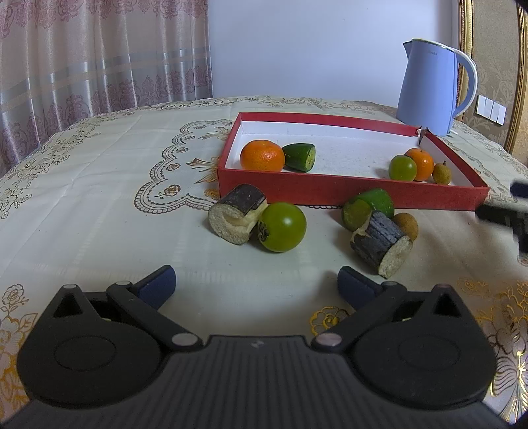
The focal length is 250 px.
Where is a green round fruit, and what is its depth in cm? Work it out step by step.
Location: (281, 227)
Edges: (273, 251), (289, 203)
Size in pixels = √((289 − 273)² + (251 − 203)²) = 51 px
Real size ≈ 3.3 cm
Distance = focal length × real size / size in pixels = 250 × 3.3 / 51 = 16.2 cm
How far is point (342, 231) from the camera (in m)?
0.185
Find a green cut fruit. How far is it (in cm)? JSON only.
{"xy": [299, 155], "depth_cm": 24.1}
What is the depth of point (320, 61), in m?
0.951
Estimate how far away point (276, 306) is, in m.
0.132
